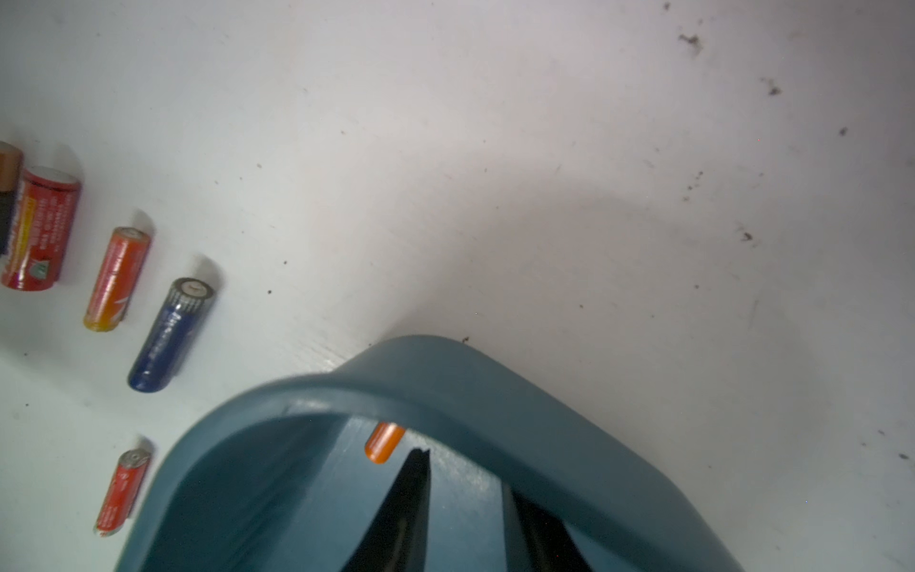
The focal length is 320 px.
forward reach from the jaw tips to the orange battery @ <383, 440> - 2.1 cm
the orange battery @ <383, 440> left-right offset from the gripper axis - 2.8 cm left
